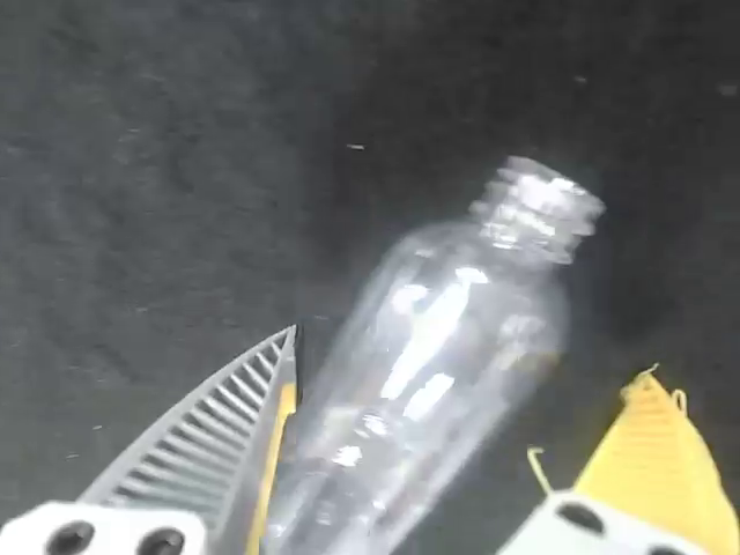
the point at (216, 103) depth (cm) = 13.1
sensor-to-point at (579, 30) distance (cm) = 10.8
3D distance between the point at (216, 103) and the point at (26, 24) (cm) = 5.6
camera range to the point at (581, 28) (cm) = 10.7
